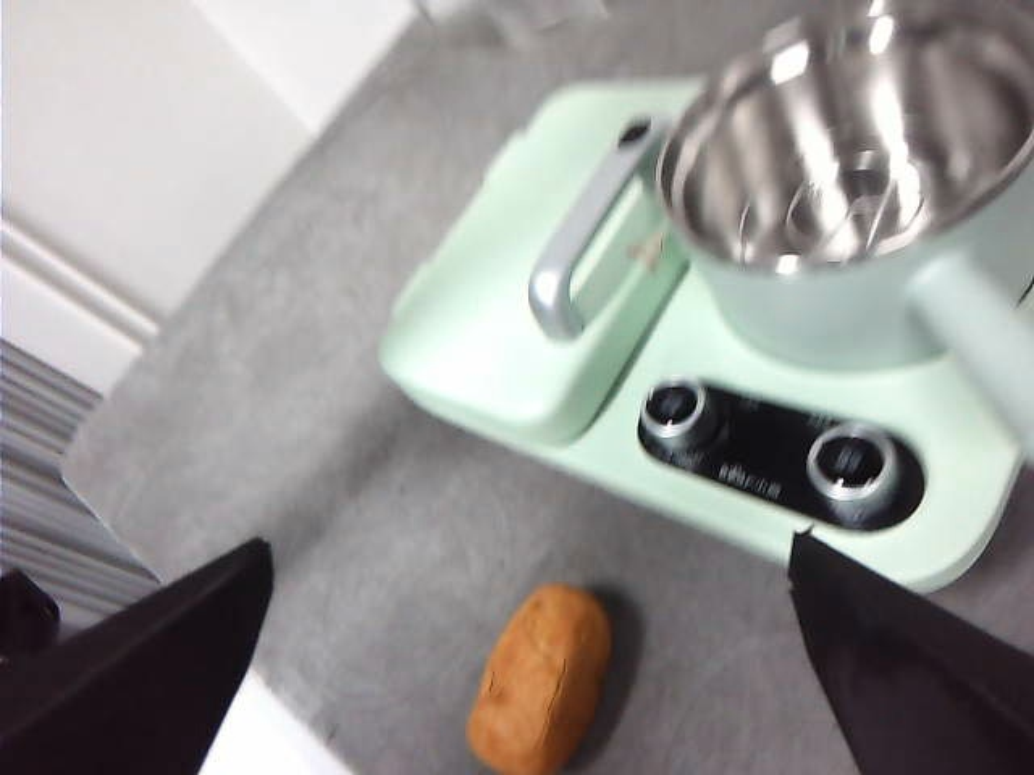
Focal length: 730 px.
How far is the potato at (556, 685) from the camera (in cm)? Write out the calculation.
True size ≈ 5.8 cm
Opposite edges: (487, 663), (599, 699)
Size in the image = √((599 − 487)² + (699 − 663)²) = 118 px
Distance = focal length × true size ÷ size in the image = 730 × 5.8 ÷ 118 = 35.9 cm
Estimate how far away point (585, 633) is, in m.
0.36
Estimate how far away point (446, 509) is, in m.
0.49
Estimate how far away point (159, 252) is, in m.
1.46
